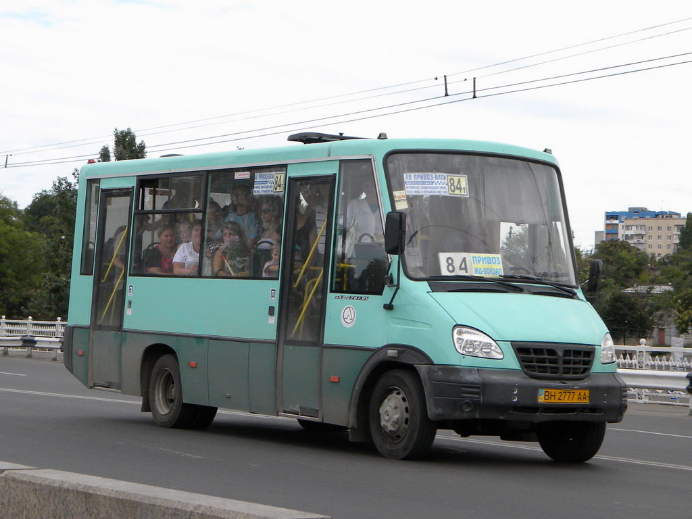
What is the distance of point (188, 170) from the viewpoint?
12938 millimetres

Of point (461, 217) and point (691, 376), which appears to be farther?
point (691, 376)

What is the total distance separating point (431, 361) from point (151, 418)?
6132 mm

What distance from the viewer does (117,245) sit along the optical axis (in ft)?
45.7

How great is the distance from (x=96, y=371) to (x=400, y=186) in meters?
5.52

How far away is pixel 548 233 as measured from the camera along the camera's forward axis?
1061 centimetres

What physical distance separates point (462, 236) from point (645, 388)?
37.2 ft

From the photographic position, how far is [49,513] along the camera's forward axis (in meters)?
5.82

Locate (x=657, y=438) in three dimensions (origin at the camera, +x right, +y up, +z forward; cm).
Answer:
(379, -219, 1373)

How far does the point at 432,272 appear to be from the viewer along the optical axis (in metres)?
9.96

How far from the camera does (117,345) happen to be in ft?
44.8

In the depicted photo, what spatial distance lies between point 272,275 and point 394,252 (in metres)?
2.12

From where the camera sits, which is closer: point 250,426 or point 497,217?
point 497,217

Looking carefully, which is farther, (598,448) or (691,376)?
(691,376)

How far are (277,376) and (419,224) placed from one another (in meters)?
2.31

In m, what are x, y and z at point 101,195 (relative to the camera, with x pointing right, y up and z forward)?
(-3.11, 0.81, 14.30)

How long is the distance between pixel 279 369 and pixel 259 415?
484 centimetres

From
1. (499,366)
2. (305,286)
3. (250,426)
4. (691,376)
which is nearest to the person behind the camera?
(499,366)

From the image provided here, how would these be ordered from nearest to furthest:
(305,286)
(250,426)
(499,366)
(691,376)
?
(499,366)
(305,286)
(250,426)
(691,376)

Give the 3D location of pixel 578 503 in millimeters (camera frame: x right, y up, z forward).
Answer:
(1603, -1687, 7785)

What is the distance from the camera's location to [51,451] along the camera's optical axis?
10273mm

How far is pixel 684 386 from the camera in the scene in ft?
62.1

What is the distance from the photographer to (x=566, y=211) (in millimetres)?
11039
